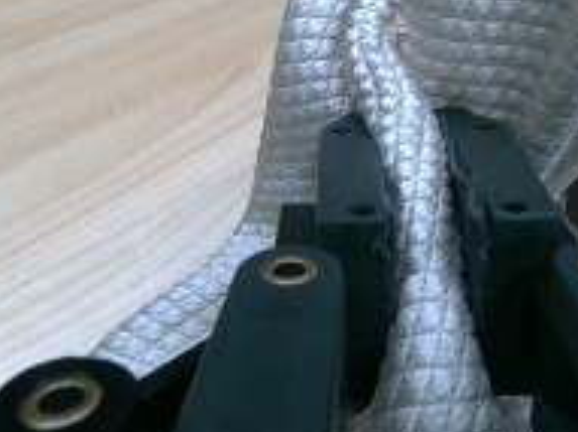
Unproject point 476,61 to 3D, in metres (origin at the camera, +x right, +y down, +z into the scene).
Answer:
(0.032, -0.027, 0.109)

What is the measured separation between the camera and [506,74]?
10.8cm

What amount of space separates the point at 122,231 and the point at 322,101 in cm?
11.2

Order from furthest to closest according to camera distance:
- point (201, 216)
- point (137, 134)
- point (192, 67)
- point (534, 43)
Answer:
point (192, 67), point (137, 134), point (201, 216), point (534, 43)

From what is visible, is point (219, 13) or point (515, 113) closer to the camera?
point (515, 113)

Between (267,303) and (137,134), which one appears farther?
(137,134)

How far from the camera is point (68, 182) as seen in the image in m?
0.226

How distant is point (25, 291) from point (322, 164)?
13.8cm

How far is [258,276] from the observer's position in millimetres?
75

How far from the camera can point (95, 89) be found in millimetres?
252

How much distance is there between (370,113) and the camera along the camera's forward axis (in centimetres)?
10.9

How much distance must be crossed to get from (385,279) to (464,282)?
0.55 inches

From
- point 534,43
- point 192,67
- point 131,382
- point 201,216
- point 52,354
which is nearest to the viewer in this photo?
point 131,382

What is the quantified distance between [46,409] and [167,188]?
0.164 m

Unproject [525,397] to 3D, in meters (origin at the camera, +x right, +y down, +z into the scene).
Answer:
(0.031, 0.024, 0.084)

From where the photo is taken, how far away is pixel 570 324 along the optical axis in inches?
2.68

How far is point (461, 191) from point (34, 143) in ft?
0.598

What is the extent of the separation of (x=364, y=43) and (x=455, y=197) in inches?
1.47

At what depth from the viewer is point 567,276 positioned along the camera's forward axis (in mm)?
71

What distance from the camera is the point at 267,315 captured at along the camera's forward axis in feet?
0.225

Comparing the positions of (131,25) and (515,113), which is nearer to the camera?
(515,113)

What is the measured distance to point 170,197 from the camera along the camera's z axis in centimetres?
22.3

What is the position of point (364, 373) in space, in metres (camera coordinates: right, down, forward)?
(0.010, 0.020, 0.084)
